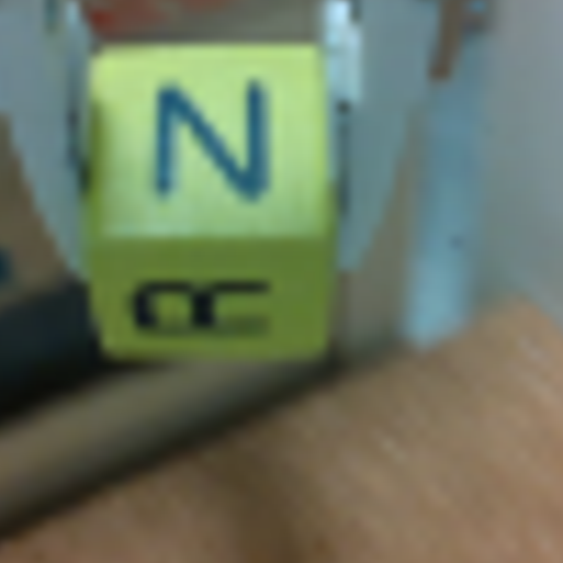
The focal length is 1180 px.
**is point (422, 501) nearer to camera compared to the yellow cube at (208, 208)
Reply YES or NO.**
NO.

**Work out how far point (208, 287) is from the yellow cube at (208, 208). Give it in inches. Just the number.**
0.7

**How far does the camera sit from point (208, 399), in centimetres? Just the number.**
48.5

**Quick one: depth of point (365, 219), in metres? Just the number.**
0.191

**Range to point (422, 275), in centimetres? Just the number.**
56.0

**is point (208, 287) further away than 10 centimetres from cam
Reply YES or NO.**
YES.

